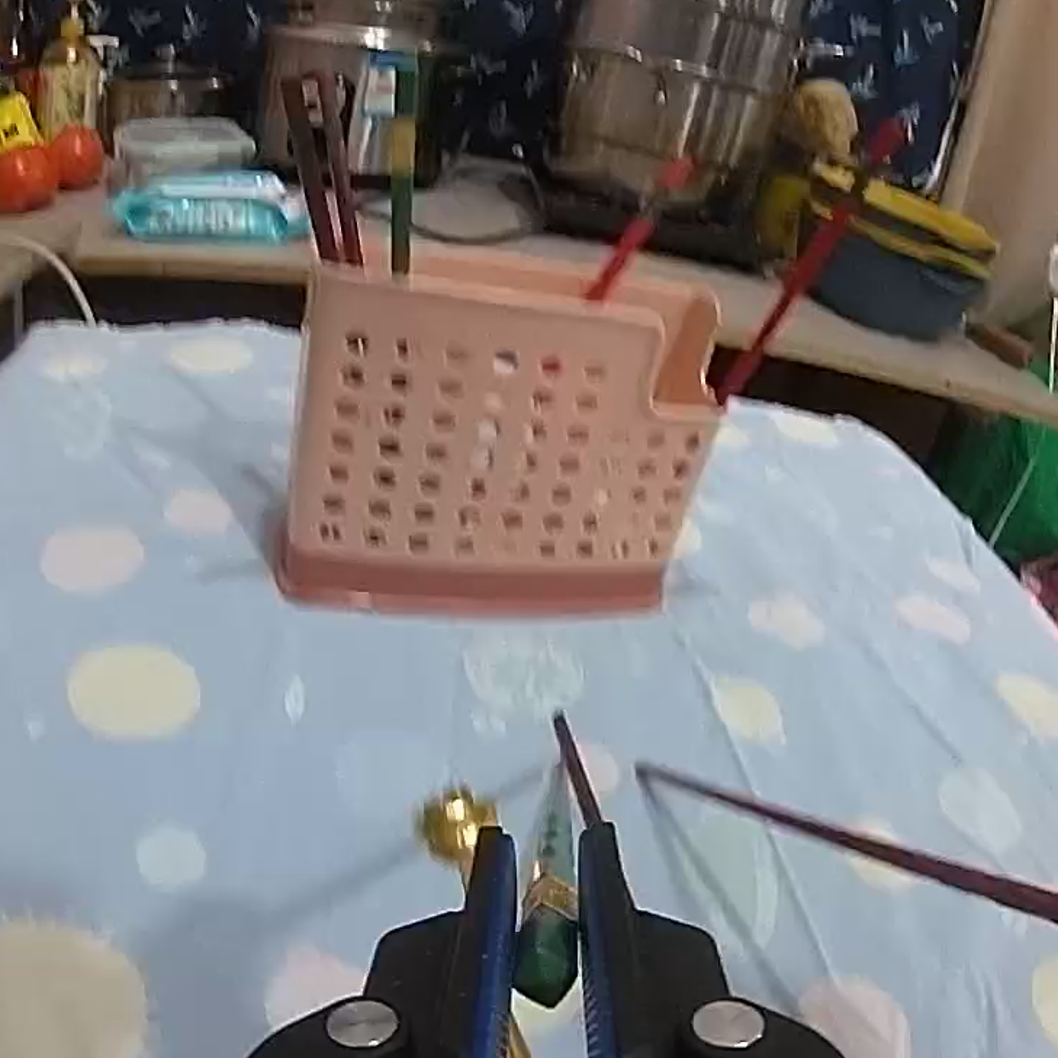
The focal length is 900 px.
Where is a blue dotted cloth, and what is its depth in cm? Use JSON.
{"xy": [54, 800], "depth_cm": 27.0}
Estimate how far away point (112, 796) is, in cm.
27.9
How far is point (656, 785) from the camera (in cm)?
34.2
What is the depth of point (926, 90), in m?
1.059
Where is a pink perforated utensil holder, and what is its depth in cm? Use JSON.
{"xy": [498, 439], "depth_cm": 35.4}
